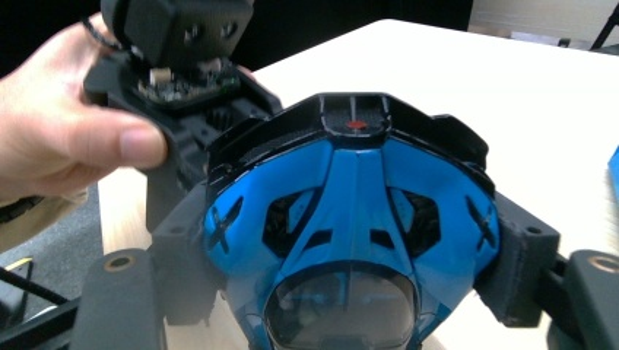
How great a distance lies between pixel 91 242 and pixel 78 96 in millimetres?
1499

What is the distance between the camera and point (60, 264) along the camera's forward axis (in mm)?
1271

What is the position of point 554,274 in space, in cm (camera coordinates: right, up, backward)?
(5.1, -2.1, -6.6)

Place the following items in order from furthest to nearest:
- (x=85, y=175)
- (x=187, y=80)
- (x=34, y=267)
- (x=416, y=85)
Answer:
(x=34, y=267)
(x=416, y=85)
(x=85, y=175)
(x=187, y=80)

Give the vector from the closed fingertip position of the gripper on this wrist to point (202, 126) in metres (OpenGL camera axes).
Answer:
(-0.052, 0.026, -0.017)

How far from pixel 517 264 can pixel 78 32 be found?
0.187 metres

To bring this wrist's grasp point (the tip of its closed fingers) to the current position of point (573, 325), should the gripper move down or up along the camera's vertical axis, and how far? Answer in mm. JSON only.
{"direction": "down", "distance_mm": 22}

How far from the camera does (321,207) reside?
61 mm

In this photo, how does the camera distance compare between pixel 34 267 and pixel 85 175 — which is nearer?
pixel 85 175

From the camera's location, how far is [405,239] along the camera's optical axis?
6.5 centimetres

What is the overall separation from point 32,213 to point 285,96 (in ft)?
1.141

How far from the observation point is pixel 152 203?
0.595 ft

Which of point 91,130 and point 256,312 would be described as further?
point 91,130

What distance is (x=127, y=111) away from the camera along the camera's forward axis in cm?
11.8

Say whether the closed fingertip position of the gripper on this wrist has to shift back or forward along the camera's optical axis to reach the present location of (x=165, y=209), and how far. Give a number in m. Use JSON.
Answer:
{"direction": "forward", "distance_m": 0.063}

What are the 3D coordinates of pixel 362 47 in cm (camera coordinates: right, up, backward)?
(9.7, 22.9, -56.9)

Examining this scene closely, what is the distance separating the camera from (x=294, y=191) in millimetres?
61

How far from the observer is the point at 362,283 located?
2.57 inches

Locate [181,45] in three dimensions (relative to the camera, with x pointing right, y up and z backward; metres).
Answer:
(-0.049, 0.050, -0.122)

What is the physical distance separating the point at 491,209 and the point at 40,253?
1.787 m

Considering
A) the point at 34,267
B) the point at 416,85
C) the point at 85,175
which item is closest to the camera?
the point at 85,175

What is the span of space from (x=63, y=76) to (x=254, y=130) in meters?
0.117

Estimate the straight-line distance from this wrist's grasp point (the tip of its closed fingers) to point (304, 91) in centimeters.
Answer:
39.1

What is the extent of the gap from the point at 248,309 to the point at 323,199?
33 millimetres

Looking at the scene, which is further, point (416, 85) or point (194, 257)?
point (416, 85)

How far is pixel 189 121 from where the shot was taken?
128 millimetres

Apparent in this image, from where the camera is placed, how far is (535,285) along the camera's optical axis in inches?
2.69
